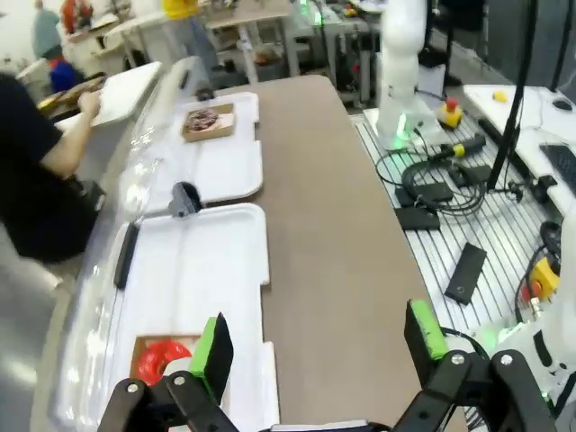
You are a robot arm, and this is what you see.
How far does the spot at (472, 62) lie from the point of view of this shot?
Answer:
300.1 cm.
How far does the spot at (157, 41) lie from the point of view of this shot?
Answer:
312.6 cm.
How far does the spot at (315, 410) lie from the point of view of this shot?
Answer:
37.6 cm.
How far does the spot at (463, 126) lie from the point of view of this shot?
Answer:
97.5 cm.
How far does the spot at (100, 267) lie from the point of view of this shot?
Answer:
34.0 cm.
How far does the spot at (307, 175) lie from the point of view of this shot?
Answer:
68.3 cm.
